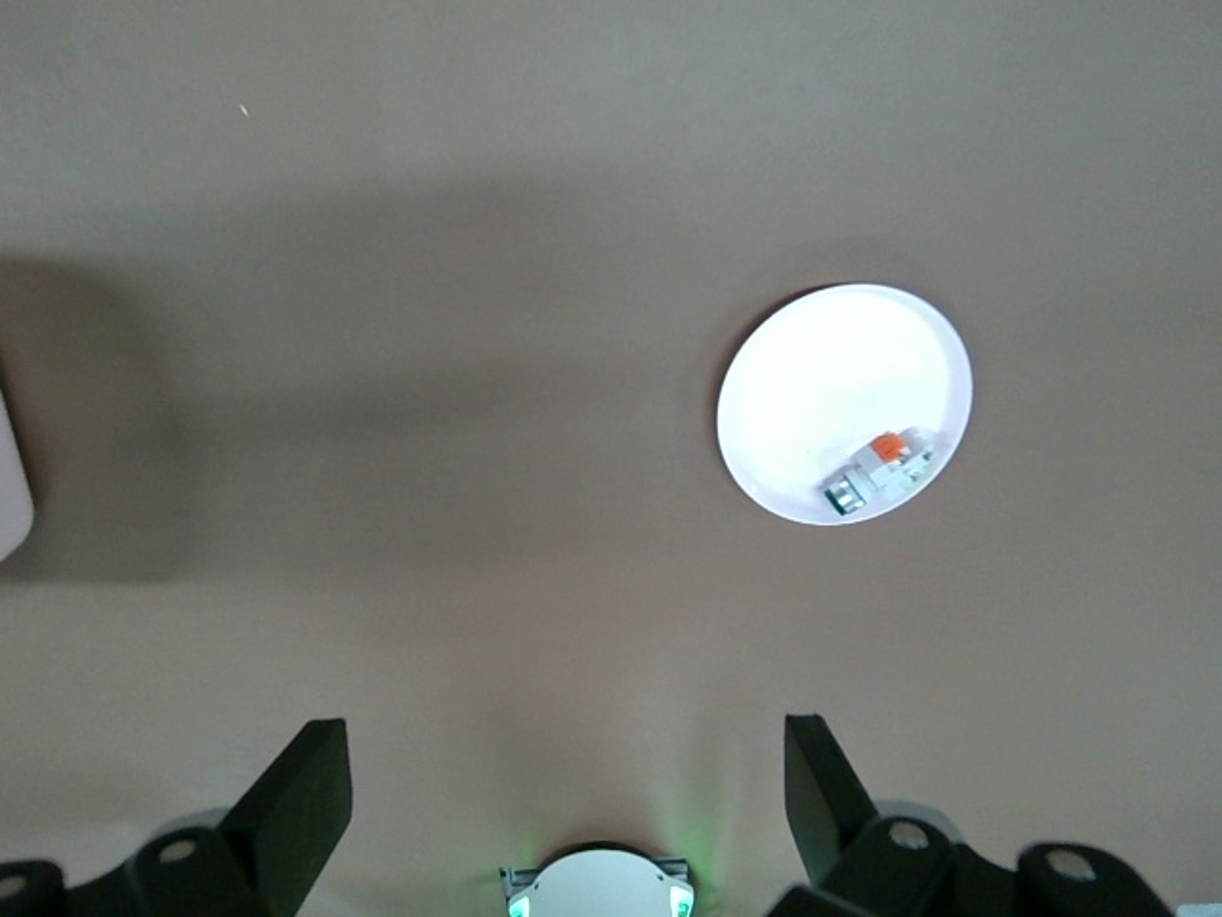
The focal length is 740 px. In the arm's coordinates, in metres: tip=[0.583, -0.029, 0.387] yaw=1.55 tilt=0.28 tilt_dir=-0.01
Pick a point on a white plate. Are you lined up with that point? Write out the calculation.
White plate: at (860, 362)
Spot straight below the gripper: (591, 331)
Error right in the picture: about 0.194 m
Error up in the picture: about -0.026 m
Picture right, in the arm's axes = (cos(yaw), sin(yaw)) = (cos(1.55), sin(1.55)) = (0.021, 1.000)
Picture up, in the arm's axes = (-sin(yaw), cos(yaw)) = (-1.000, 0.021)
Move = error right * picture right + error up * picture up = 0.194 * (0.021, 1.000) + (-0.026) * (-1.000, 0.021) = (0.030, 0.193) m
Target = tip + move = (0.583, -0.029) + (0.030, 0.193) = (0.613, 0.164) m
Distance to move = sqrt(0.030^2 + 0.193^2) = 0.195 m
Lined up (within 0.02 m)? 0.195 >= 0.02, so no
